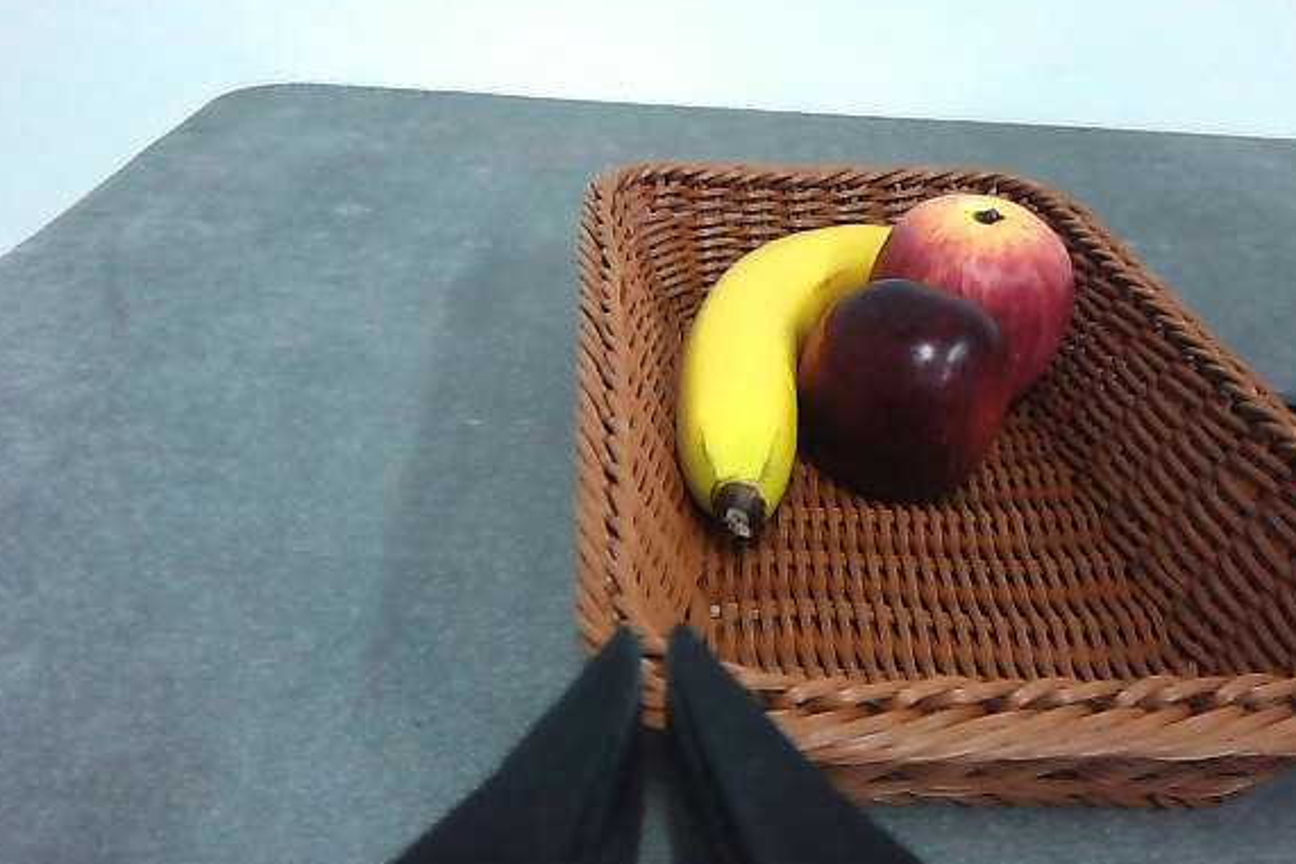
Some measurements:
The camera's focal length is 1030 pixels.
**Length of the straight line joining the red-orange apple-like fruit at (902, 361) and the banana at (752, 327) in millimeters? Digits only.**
54

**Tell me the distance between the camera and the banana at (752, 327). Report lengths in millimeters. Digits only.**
332

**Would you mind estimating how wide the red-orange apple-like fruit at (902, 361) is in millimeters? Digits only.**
61

